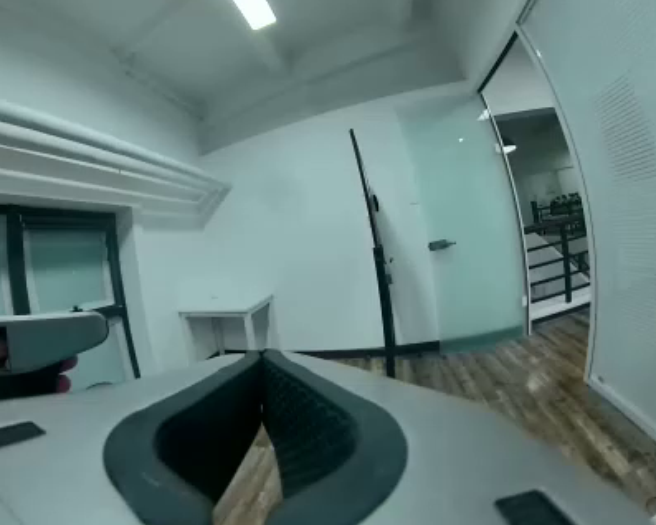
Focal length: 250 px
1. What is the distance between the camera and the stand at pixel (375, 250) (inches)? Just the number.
45.9
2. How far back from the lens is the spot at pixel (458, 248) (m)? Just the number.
2.292
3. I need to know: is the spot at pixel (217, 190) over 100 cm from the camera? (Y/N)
Y
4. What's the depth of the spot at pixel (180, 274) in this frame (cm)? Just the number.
231.1
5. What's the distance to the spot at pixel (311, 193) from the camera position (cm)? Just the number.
249.2
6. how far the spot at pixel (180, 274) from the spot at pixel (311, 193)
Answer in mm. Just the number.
1619
